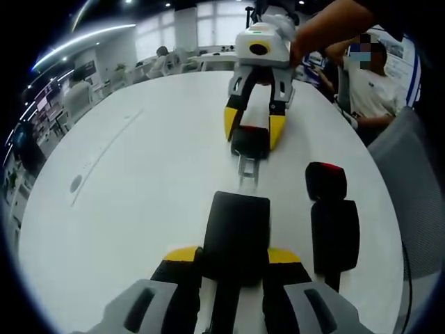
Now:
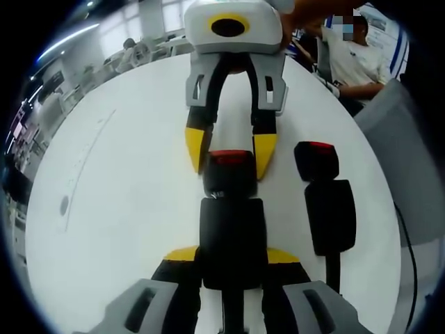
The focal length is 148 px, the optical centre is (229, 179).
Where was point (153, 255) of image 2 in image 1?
[152, 246]
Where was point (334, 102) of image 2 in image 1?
[348, 129]
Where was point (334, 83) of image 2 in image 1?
[352, 115]
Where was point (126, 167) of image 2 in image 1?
[144, 162]
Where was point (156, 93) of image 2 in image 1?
[183, 102]
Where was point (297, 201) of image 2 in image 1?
[303, 217]
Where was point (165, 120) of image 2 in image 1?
[188, 128]
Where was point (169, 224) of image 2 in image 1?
[175, 220]
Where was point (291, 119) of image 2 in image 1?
[307, 140]
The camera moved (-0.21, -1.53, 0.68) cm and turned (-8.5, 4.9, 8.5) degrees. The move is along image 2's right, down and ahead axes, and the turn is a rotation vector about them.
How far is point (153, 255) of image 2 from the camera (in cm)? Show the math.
Same point in image 1: (152, 246)
Lens distortion: too large to triangulate
Estimated depth ≈ 11.7 cm
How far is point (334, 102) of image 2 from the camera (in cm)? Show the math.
Same point in image 1: (348, 129)
Lens distortion: too large to triangulate
Estimated depth ≈ 26.5 cm
